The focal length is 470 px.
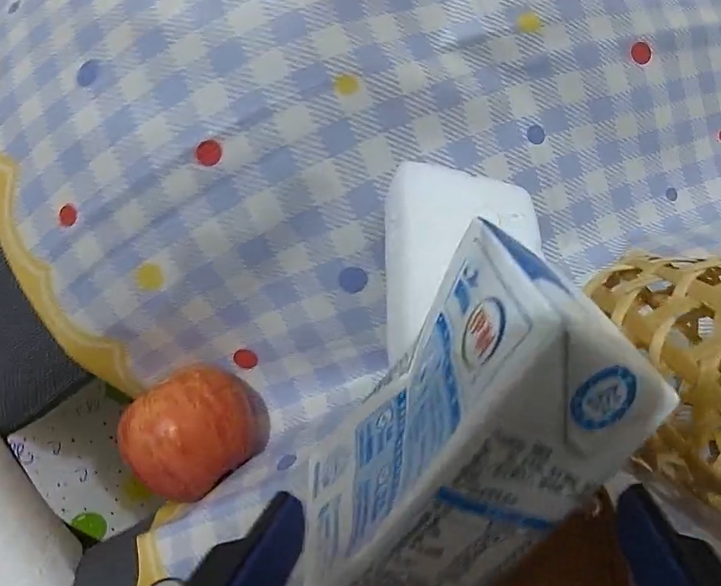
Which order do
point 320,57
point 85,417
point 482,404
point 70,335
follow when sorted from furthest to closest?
point 85,417, point 70,335, point 320,57, point 482,404

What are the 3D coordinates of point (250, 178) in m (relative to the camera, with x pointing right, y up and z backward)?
(-0.054, 0.056, -0.218)

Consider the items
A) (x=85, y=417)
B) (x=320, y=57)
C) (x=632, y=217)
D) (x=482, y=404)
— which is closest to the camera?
(x=482, y=404)

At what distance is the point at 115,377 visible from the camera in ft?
0.841

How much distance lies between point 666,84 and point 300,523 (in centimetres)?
30.6

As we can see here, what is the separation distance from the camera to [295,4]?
19.5 cm

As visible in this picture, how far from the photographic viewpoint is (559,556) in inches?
4.24

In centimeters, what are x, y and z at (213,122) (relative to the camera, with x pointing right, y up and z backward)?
(-7.2, 8.2, -20.7)

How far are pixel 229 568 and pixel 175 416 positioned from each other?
0.164 metres

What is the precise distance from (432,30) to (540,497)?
225 mm

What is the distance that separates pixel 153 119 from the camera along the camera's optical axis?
20.3cm

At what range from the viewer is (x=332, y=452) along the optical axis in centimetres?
15.3

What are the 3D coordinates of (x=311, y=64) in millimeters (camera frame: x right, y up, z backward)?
(-27, 109, -204)

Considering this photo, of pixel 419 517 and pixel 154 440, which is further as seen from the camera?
pixel 154 440

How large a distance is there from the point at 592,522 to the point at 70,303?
26.2 cm

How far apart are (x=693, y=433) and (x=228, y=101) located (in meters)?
0.222

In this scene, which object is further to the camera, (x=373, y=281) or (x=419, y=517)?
(x=373, y=281)

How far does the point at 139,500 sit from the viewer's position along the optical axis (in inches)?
16.99

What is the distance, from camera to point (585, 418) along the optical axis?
7.7 cm

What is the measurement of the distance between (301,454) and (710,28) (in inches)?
14.41

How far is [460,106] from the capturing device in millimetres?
231

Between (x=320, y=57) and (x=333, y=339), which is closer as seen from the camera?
(x=320, y=57)

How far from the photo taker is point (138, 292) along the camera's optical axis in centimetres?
23.2
